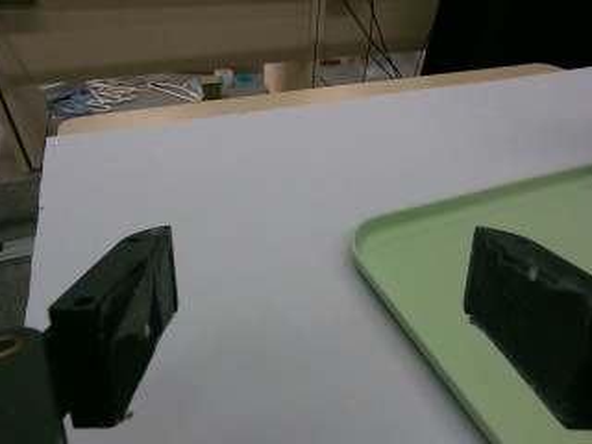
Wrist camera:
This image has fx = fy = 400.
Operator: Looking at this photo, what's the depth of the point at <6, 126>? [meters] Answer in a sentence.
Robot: Measured from the camera, the point at <6, 126> is 1.380 meters away.
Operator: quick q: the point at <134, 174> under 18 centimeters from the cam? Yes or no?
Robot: No
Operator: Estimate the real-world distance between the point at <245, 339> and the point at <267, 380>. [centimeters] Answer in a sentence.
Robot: The point at <245, 339> and the point at <267, 380> are 2.7 centimeters apart.
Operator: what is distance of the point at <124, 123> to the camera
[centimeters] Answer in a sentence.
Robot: Seen from the camera, the point at <124, 123> lies at a depth of 45.9 centimeters.
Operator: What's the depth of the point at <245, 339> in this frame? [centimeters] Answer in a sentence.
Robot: Relative to the camera, the point at <245, 339> sits at a depth of 21.9 centimeters.
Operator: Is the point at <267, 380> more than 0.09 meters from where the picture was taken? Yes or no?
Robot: Yes
